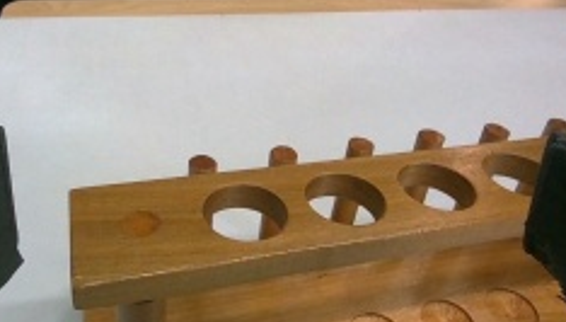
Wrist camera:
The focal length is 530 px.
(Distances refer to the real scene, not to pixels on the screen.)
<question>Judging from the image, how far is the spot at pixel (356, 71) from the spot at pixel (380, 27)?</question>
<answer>9.8 cm</answer>
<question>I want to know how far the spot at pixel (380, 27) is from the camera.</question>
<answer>48.5 cm</answer>
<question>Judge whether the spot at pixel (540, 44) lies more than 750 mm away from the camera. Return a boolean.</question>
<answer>False</answer>
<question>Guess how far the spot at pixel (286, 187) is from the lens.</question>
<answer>15.6 cm</answer>
